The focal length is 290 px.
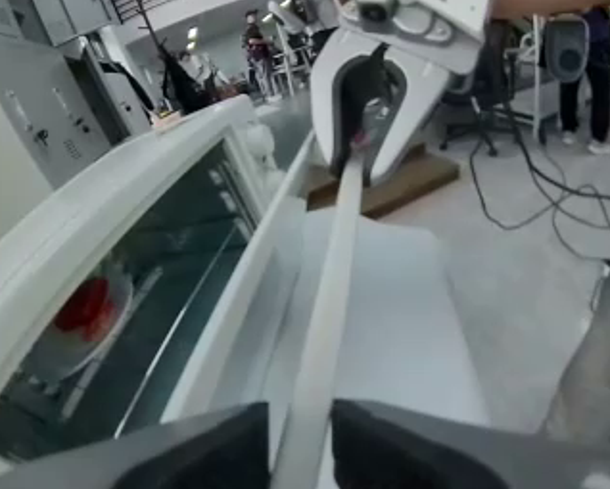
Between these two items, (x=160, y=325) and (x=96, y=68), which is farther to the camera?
(x=96, y=68)

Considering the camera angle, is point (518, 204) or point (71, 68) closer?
point (71, 68)

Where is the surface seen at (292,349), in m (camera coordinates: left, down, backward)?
(0.015, 0.132, -0.348)

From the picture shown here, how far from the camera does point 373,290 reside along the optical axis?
1.287 ft

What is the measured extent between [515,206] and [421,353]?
1.580 m

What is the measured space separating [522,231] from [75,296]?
5.583 ft

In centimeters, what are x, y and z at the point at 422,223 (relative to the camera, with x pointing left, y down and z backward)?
(-64.6, -11.9, -154.0)

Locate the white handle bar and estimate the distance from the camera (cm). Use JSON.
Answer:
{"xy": [328, 313], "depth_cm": 12.6}

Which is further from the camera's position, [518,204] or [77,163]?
[518,204]

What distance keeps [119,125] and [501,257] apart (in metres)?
1.730

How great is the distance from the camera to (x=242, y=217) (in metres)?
0.349

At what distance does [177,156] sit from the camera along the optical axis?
0.207 m

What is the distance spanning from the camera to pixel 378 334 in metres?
0.335

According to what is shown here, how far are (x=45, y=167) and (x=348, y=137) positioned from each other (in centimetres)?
66.7

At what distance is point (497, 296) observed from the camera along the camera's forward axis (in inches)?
41.76

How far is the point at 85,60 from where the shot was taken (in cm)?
84.1

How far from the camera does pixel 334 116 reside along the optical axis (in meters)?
0.209

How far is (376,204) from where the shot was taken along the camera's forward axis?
5.439ft
